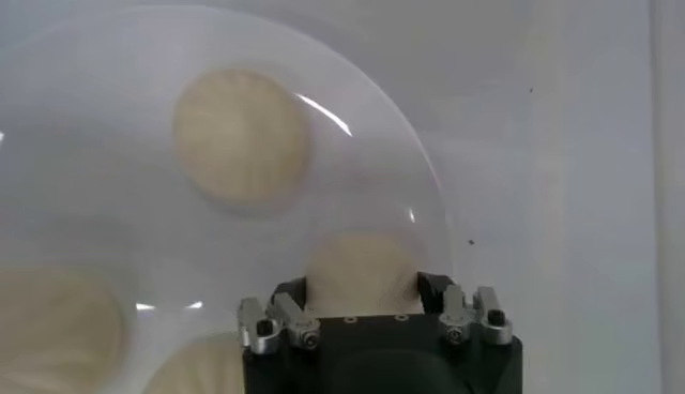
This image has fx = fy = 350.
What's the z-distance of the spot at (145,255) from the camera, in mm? 210 millimetres.
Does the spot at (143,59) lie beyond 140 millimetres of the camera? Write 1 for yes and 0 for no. 1
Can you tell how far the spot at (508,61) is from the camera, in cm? 31.9 centimetres.
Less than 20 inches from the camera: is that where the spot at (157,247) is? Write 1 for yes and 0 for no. 1
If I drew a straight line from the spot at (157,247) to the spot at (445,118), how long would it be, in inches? 9.2 inches.
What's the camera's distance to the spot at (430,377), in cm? 12.4 centimetres.
